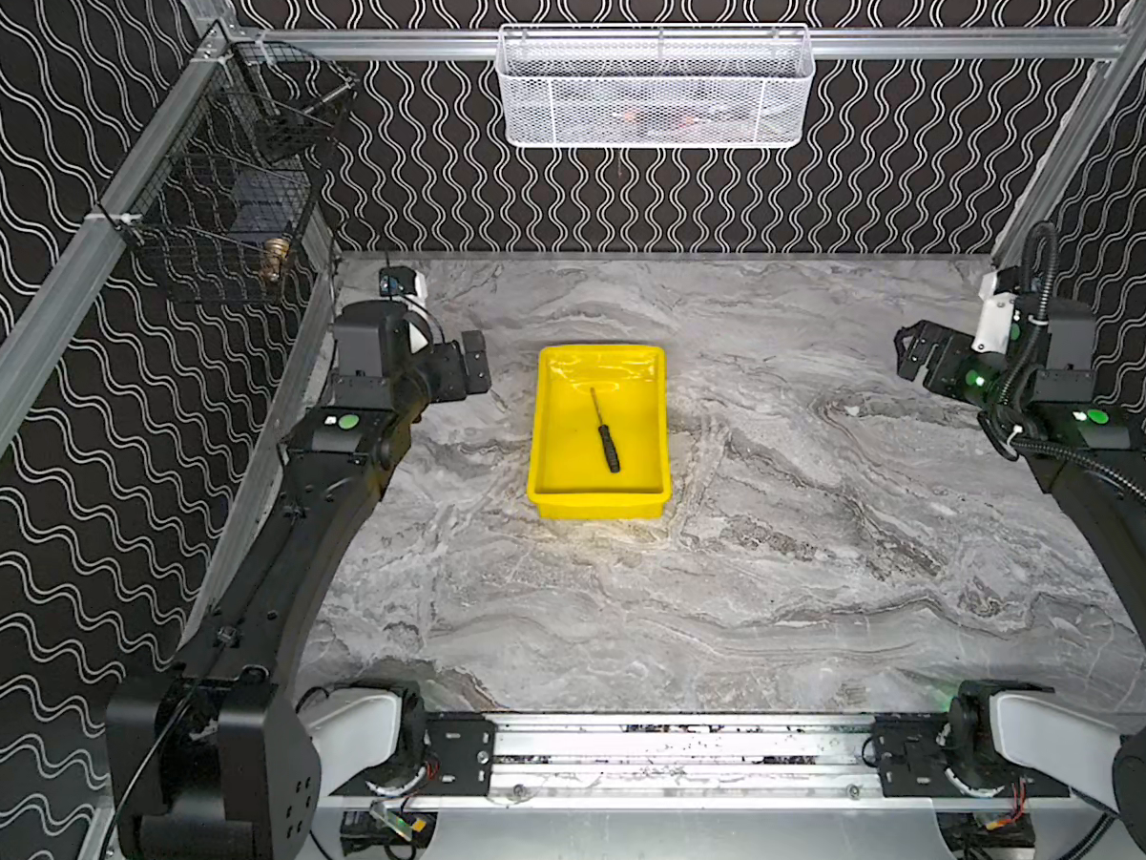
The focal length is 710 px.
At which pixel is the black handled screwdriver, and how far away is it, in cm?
(613, 463), 96.4 cm
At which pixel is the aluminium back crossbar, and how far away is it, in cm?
(302, 44), 93.8 cm
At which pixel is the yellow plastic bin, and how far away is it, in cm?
(570, 476), 95.9 cm
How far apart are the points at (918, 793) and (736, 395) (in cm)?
51.9
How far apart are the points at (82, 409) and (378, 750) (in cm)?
44.4
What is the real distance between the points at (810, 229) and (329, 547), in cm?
95.0
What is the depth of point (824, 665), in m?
0.82
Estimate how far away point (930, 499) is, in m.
0.95
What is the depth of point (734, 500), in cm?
95.2
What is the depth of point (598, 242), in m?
1.25
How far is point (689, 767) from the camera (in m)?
0.76
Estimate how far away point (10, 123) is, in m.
0.62
